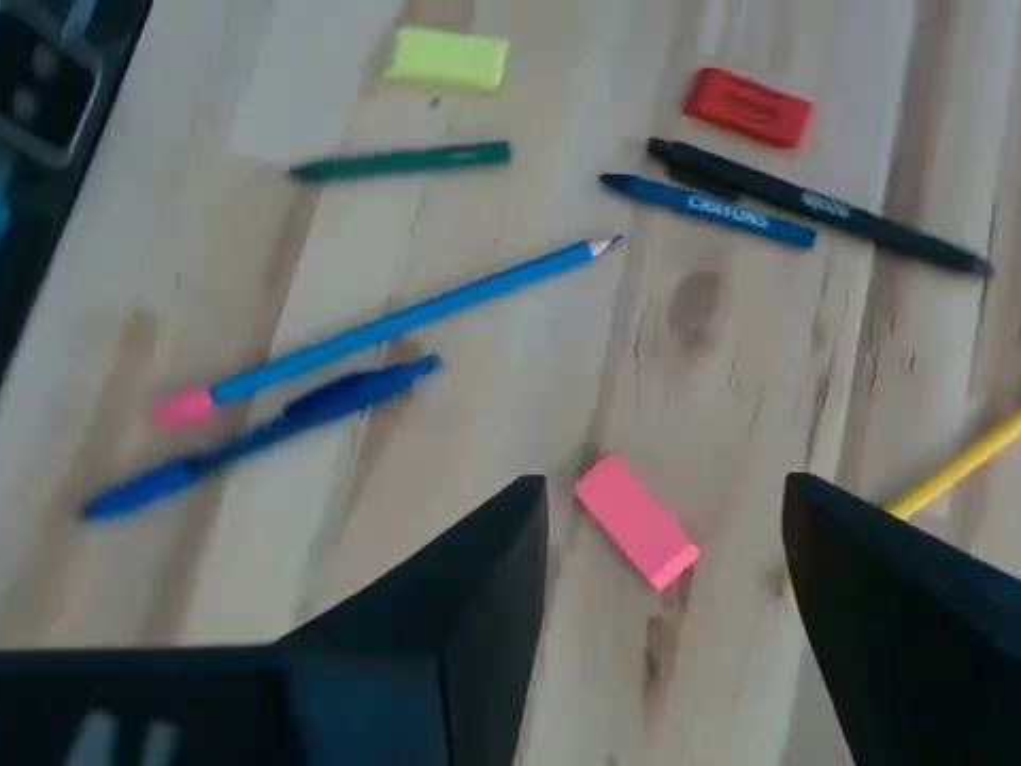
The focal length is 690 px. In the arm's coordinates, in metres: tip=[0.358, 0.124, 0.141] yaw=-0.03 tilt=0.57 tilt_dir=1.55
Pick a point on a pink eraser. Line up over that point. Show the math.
Pink eraser: pixel (639, 522)
Where the gripper would land: (637, 521)
Gap right in the picture ≈ 0.001 m
Gap up in the picture ≈ -0.001 m
Picture right, in the arm's axes = (cos(yaw), sin(yaw)) = (cos(-0.03), sin(-0.03)) = (1.000, -0.030)
Picture up, in the arm's axes = (-sin(yaw), cos(yaw)) = (0.030, 1.000)
Move = gap right × picture right + gap up × picture up = 0.001 × (1.000, -0.030) + (-0.001) × (0.030, 1.000) = (0.001, -0.001) m
New position = tip + move = (0.358, 0.124) + (0.001, -0.001) = (0.359, 0.123) m
Length of the move = √(0.001² + (-0.001)²) = 0.001 m
Lined up before moving (within 0.02 m)? 0.001 < 0.02, so yes
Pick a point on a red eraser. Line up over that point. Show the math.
Red eraser: pixel (747, 107)
Where the gripper would land: (637, 521)
Gap right in the picture ≈ 0.046 m
Gap up in the picture ≈ 0.168 m
Picture right, in the arm's axes = (cos(yaw), sin(yaw)) = (cos(-0.03), sin(-0.03)) = (1.000, -0.030)
Picture up, in the arm's axes = (-sin(yaw), cos(yaw)) = (0.030, 1.000)
Move = gap right × picture right + gap up × picture up = 0.046 × (1.000, -0.030) + 0.168 × (0.030, 1.000) = (0.051, 0.167) m
New position = tip + move = (0.358, 0.124) + (0.051, 0.167) = (0.409, 0.291) m
Length of the move = √(0.051² + 0.167²) = 0.175 m
Lined up before moving (within 0.02 m)? 0.175 ≥ 0.02, so no
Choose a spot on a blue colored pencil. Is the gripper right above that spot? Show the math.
Blue colored pencil: pixel (386, 330)
Where the gripper would land: (637, 521)
Gap right in the picture ≈ -0.096 m
Gap up in the picture ≈ 0.070 m
Picture right, in the arm's axes = (cos(yaw), sin(yaw)) = (cos(-0.03), sin(-0.03)) = (1.000, -0.030)
Picture up, in the arm's axes = (-sin(yaw), cos(yaw)) = (0.030, 1.000)
Move = gap right × picture right + gap up × picture up = -0.096 × (1.000, -0.030) + 0.070 × (0.030, 1.000) = (-0.094, 0.073) m
New position = tip + move = (0.358, 0.124) + (-0.094, 0.073) = (0.264, 0.197) m
Length of the move = √((-0.094)² + 0.073²) = 0.119 m
Lined up (within 0.02 m)? 0.119 ≥ 0.02, so no
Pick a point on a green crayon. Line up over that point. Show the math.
Green crayon: pixel (403, 158)
Where the gripper would land: (637, 521)
Gap right in the picture ≈ -0.094 m
Gap up in the picture ≈ 0.141 m
Picture right, in the arm's axes = (cos(yaw), sin(yaw)) = (cos(-0.03), sin(-0.03)) = (1.000, -0.030)
Picture up, in the arm's axes = (-sin(yaw), cos(yaw)) = (0.030, 1.000)
Move = gap right × picture right + gap up × picture up = -0.094 × (1.000, -0.030) + 0.141 × (0.030, 1.000) = (-0.090, 0.144) m
New position = tip + move = (0.358, 0.124) + (-0.090, 0.144) = (0.268, 0.268) m
Length of the move = √((-0.090)² + 0.144²) = 0.170 m
Lined up before moving (within 0.02 m)? 0.170 ≥ 0.02, so no
